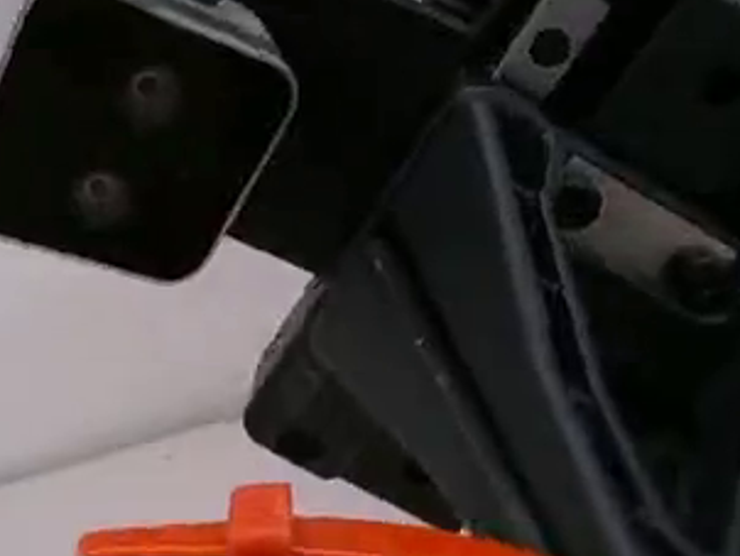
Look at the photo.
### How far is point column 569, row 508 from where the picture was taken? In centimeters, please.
~9.3 cm

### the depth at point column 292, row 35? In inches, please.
~5.9 in

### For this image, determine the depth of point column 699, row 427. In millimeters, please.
~129 mm

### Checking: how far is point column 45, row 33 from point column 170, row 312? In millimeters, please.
~810 mm

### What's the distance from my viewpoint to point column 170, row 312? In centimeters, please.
~91.5 cm

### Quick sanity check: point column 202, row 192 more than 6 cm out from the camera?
yes

